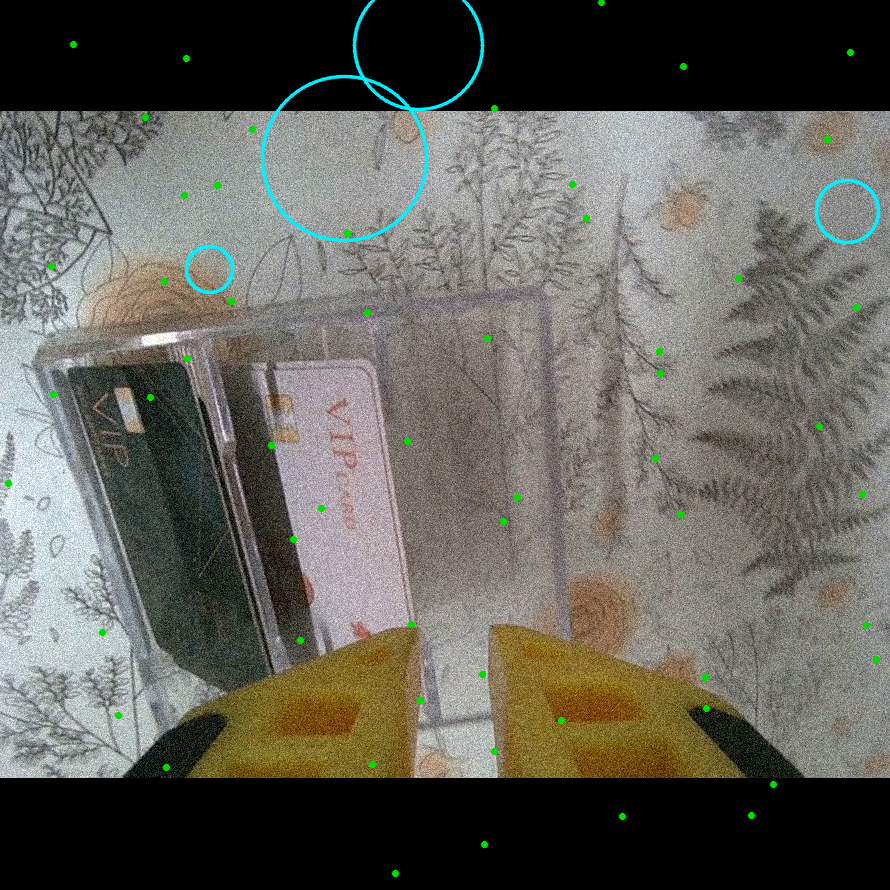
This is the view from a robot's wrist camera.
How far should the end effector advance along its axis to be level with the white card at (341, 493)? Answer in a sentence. Projected onto the approach axis, the distance from the fingertips to the white card at (341, 493) comes to 1.4 in.
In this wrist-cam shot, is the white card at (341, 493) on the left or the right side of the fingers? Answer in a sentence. In this image, the white card at (341, 493) sits on the gripper's left.
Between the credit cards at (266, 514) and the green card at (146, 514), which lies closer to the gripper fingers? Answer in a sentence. Comparing the credit cards at (266, 514) with the green card at (146, 514), the fingertips are nearer to the credit cards.
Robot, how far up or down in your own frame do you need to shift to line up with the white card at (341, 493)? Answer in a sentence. In the eye-in-hand camera, the up/down gap between the gripper's aim and the white card at (341, 493) is 0.4 in up.
